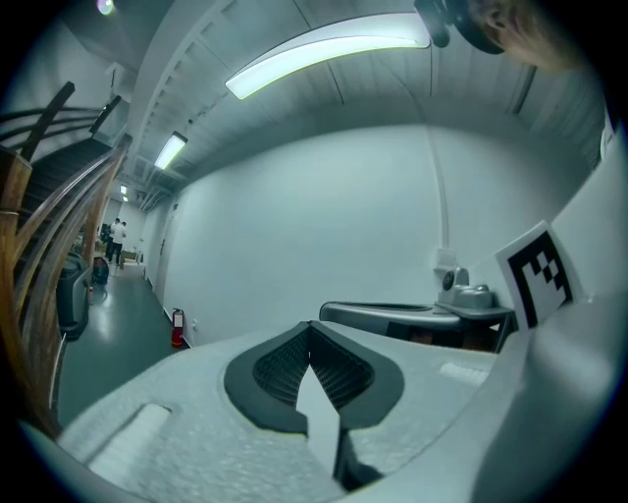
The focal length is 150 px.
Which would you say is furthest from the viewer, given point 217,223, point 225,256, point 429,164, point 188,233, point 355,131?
point 188,233

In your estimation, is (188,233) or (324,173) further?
(188,233)

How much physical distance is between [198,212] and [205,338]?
1.435 meters

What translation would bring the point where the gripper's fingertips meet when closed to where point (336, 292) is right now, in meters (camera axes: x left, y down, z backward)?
(-0.102, 0.151, -0.583)

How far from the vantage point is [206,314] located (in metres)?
1.105

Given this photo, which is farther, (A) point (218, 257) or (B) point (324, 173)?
(A) point (218, 257)

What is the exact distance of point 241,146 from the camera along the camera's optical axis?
1.464 metres

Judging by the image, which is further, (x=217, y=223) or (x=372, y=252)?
(x=217, y=223)

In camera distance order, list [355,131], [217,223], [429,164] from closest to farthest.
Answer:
1. [429,164]
2. [355,131]
3. [217,223]

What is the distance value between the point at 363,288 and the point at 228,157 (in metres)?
2.078

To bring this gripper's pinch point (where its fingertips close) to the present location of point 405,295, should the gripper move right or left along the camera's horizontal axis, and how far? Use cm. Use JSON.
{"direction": "right", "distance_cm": 38.8}

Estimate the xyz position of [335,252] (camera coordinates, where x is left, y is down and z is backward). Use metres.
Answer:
(-0.110, 0.016, -0.735)

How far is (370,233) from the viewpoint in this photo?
0.680 meters

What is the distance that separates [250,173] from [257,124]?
70.5 cm

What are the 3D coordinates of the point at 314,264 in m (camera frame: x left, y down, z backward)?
(-0.007, 0.078, -0.769)

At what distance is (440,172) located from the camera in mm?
573

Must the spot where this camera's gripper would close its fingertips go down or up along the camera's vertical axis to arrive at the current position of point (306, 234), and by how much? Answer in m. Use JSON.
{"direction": "up", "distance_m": 0.140}

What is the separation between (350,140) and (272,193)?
25.67 inches

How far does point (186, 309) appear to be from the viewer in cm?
128.7

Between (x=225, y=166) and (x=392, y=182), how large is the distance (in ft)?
5.980

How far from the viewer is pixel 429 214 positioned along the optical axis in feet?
1.886

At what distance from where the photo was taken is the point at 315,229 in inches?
31.89

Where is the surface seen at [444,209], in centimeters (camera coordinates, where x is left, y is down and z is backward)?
(-60.7, -18.6, -54.6)

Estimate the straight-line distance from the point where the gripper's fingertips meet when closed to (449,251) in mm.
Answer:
670

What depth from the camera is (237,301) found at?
0.957m

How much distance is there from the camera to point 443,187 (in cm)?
56.0

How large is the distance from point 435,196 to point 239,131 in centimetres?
205.8
